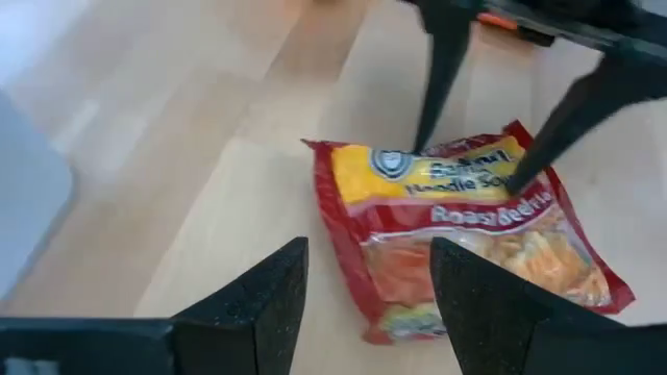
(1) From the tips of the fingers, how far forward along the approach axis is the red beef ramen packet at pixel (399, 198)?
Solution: approx. 6.5 cm
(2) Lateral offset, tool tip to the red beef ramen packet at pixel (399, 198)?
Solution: 2.2 cm right
